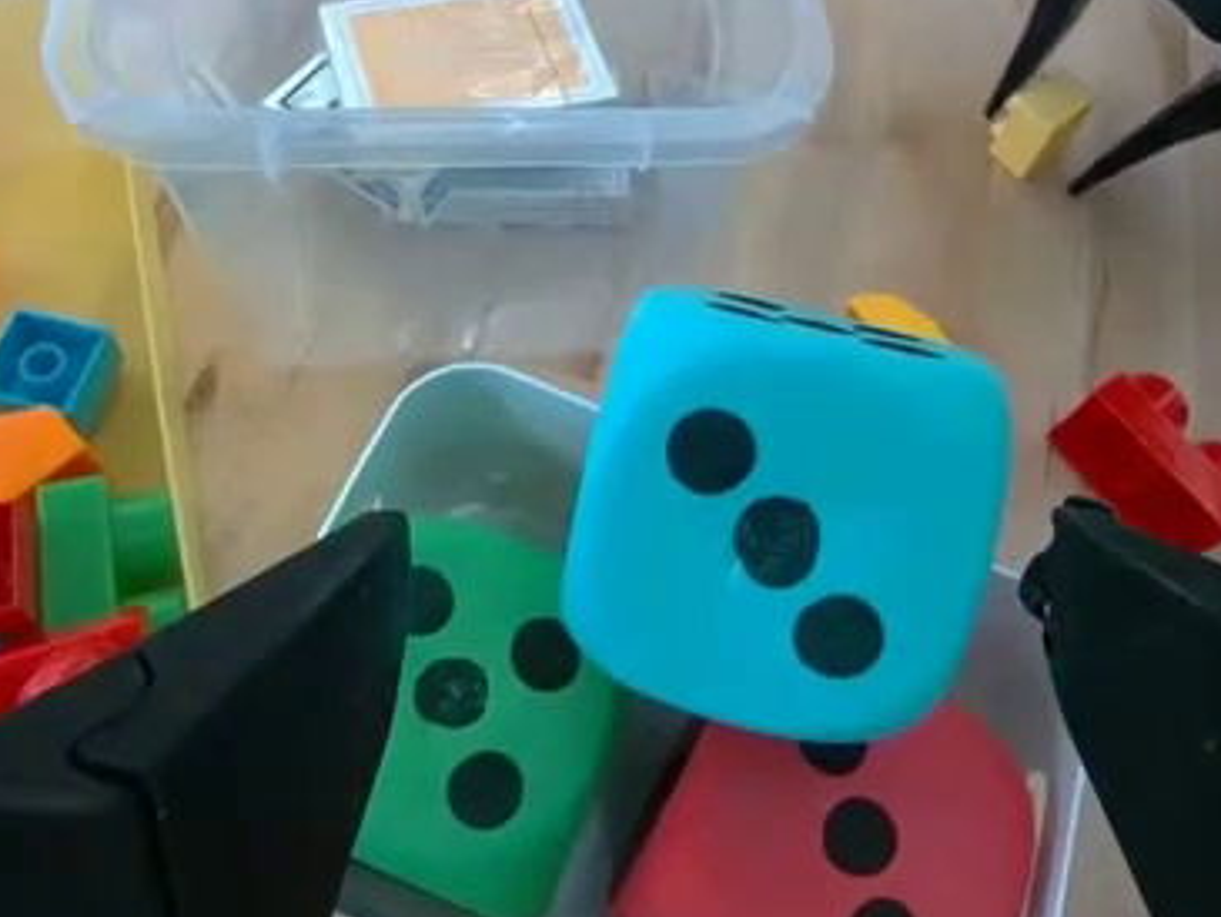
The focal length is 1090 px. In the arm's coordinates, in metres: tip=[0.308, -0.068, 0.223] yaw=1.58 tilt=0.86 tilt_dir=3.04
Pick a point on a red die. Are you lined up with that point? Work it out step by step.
Red die: pixel (831, 821)
Spot straight below the gripper: (582, 775)
Gap right in the image: about 0.058 m
Gap up in the image: about -0.009 m
Image right, in the arm's axes = (cos(yaw), sin(yaw)) = (cos(1.58), sin(1.58)) = (-0.009, 1.000)
Image up, in the arm's axes = (-sin(yaw), cos(yaw)) = (-1.000, -0.009)
Move = gap right * image right + gap up * image up = 0.058 * (-0.009, 1.000) + (-0.009) * (-1.000, -0.009) = (0.008, 0.058) m
Goal = tip + move = (0.308, -0.068) + (0.008, 0.058) = (0.316, -0.010) m
Length of the move = sqrt(0.008^2 + 0.058^2) = 0.059 m
Lined up (within 0.02 m)? 0.059 >= 0.02, so no
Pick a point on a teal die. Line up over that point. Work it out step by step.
Teal die: pixel (787, 510)
Spot straight below the gripper: (582, 775)
Gap right in the image: about 0.032 m
Gap up in the image: about 0.040 m
Image right, in the arm's axes = (cos(yaw), sin(yaw)) = (cos(1.58), sin(1.58)) = (-0.009, 1.000)
Image up, in the arm's axes = (-sin(yaw), cos(yaw)) = (-1.000, -0.009)
Move = gap right * image right + gap up * image up = 0.032 * (-0.009, 1.000) + 0.040 * (-1.000, -0.009) = (-0.040, 0.032) m
Goal = tip + move = (0.308, -0.068) + (-0.040, 0.032) = (0.268, -0.036) m
Length of the move = sqrt((-0.040)^2 + 0.032^2) = 0.051 m
Lined up before moving (within 0.02 m)? 0.051 >= 0.02, so no
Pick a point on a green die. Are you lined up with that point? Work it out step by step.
Green die: pixel (490, 717)
Spot straight below the gripper: (582, 775)
Gap right in the image: about -0.022 m
Gap up in the image: about 0.013 m
Image right, in the arm's axes = (cos(yaw), sin(yaw)) = (cos(1.58), sin(1.58)) = (-0.009, 1.000)
Image up, in the arm's axes = (-sin(yaw), cos(yaw)) = (-1.000, -0.009)
Move = gap right * image right + gap up * image up = -0.022 * (-0.009, 1.000) + 0.013 * (-1.000, -0.009) = (-0.013, -0.022) m
Goal = tip + move = (0.308, -0.068) + (-0.013, -0.022) = (0.295, -0.090) m
Length of the move = sqrt((-0.013)^2 + (-0.022)^2) = 0.026 m
Lined up (within 0.02 m)? 0.026 >= 0.02, so no
